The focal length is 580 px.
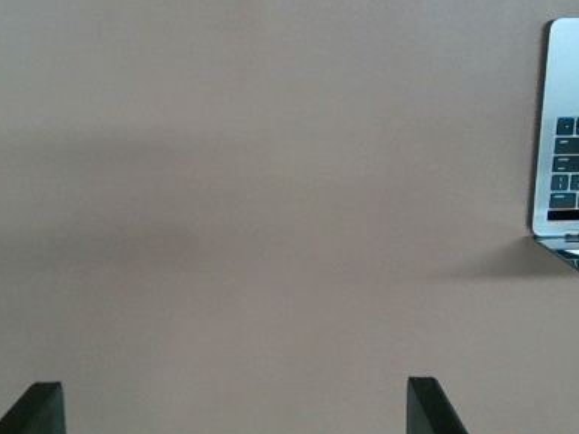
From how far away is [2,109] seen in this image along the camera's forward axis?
544 mm

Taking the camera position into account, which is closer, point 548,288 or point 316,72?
point 316,72

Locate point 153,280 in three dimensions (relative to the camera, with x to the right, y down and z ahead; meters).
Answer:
(-0.141, 0.065, 0.602)

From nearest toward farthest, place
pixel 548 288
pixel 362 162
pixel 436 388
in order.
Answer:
pixel 436 388, pixel 362 162, pixel 548 288

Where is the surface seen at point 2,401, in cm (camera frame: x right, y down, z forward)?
(-31.8, 20.3, 64.6)

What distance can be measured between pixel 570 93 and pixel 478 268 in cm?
19.2

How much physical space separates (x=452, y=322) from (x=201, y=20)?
0.397 meters

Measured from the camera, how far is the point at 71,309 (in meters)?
0.611

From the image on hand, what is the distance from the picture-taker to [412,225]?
585 millimetres

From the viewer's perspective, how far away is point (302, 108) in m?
0.547

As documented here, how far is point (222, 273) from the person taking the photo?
1.967 ft

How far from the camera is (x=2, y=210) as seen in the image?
576 millimetres

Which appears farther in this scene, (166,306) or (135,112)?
(166,306)

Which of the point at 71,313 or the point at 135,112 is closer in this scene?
the point at 135,112

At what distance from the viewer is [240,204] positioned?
576 millimetres

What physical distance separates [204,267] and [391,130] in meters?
0.232

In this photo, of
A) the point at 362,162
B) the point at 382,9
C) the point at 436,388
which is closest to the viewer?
the point at 436,388

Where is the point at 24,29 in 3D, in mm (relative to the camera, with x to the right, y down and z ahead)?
(-247, -175, 521)

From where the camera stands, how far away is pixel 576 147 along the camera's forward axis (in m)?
0.555

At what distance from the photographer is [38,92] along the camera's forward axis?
540 millimetres

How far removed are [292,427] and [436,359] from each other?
174 mm

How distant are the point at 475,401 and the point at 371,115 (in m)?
0.336

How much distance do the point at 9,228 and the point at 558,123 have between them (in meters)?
0.549
